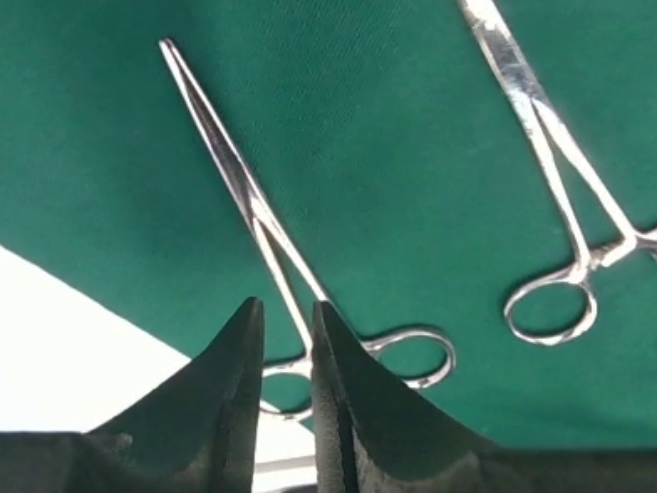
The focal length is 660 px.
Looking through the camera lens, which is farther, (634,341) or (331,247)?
(634,341)

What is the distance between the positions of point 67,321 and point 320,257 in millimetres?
71

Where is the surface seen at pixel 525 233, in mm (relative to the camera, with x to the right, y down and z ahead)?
(47, -3, 160)

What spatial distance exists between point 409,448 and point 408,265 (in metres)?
0.095

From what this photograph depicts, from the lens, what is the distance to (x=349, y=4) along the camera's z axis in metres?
0.116

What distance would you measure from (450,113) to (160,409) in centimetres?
8.4

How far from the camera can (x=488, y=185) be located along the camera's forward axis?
0.149 meters

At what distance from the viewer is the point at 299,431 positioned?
0.218 meters

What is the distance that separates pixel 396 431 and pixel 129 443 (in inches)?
1.19

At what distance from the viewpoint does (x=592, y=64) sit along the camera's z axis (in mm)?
129

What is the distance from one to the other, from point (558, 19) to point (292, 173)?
60 mm

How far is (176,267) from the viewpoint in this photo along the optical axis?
0.160m

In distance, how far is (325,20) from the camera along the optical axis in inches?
4.64

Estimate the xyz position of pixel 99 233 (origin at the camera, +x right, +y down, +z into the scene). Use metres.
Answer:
(-0.054, -0.003, 0.150)

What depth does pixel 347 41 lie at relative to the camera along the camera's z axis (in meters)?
0.121

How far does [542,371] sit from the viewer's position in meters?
0.200

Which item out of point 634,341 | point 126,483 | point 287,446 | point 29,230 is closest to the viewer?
point 126,483

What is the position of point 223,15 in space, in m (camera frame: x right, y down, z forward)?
(-0.019, -0.041, 0.115)

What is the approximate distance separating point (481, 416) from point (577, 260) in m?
0.072

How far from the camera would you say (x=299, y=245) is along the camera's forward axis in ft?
0.516

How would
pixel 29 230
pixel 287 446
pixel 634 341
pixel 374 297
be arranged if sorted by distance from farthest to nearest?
pixel 287 446 → pixel 634 341 → pixel 374 297 → pixel 29 230

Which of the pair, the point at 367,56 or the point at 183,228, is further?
the point at 183,228

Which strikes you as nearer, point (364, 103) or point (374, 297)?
point (364, 103)
